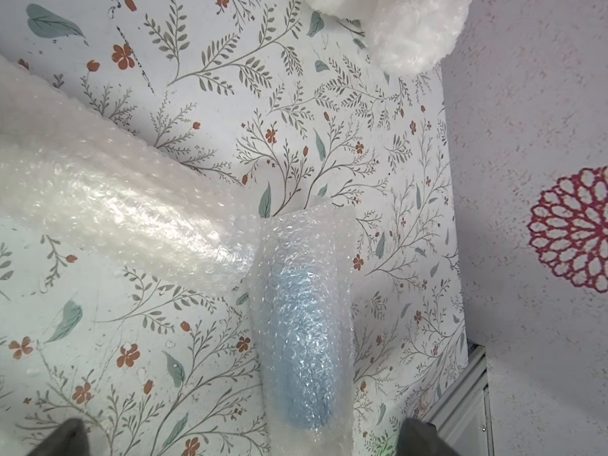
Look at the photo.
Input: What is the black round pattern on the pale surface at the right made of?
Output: The round pattern at the right is dark red or pink, not black, and it looks like a lacy flower design.
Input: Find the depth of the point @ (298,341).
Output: 302 mm
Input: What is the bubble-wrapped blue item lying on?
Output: It is lying on a white surface with a floral print.
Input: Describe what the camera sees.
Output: A white surface printed with leafy stems and small flowers fills most of the view, with bubble-wrapped items lying on it. To the right is a pale speckled surface with a round decorative pattern. Dark, blurry gripper tips show at the bottom edge.
